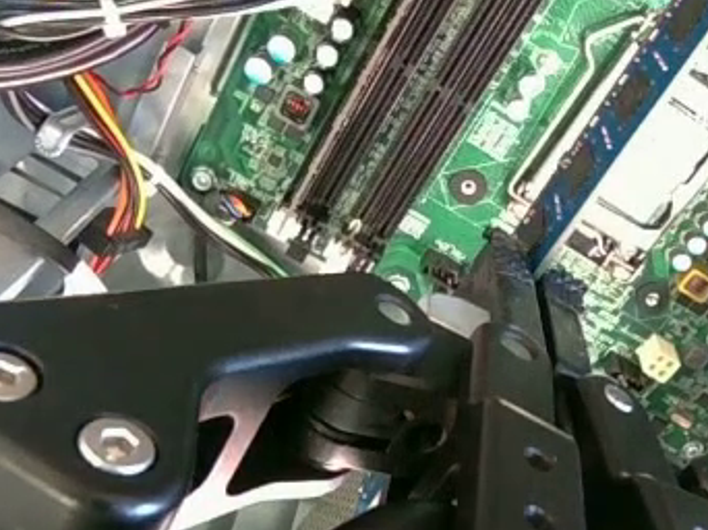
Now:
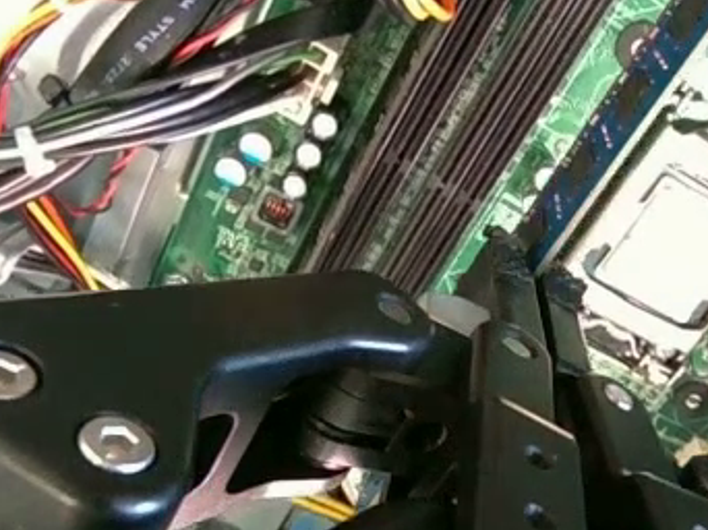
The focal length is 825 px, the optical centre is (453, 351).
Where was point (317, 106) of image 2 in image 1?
[337, 11]
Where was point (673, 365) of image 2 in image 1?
[635, 263]
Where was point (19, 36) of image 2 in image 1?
out of view
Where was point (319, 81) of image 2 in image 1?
out of view
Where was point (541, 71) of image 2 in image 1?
out of view
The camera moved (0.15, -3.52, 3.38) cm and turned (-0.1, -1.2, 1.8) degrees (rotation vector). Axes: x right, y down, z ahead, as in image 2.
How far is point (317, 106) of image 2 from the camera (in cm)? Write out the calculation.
Same point in image 1: (337, 11)
Lens distortion: small
Without the rotation = (337, 11) rotated by (0.1, 1.2, -1.8) degrees = (344, 14)
Shift in y = 14 − 106 = -92 px
Pixels from centre = 14 − 351 = -337 px
Depth = (focal length × move down − pixels from centre × move ahead) / shift = (825 × (-3.52) − (-337) × 3.38) / (-92) = (-2904 − (-1139.06)) / (-92) = -1764.94 / (-92) = 19.2 cm
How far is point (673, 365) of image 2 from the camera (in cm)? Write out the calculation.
Same point in image 1: (635, 263)
Lens distortion: small
Without the rotation = (635, 263) rotated by (0.1, 1.2, -1.8) degrees = (650, 255)
Shift in y = 255 − 365 = -110 px
Pixels from centre = 255 − 351 = -96 px
Depth = (focal length × move down − pixels from centre × move ahead) / shift = (825 × (-3.52) − (-96) × 3.38) / (-110) = (-2904 − (-324.48)) / (-110) = -2579.52 / (-110) = 23.5 cm
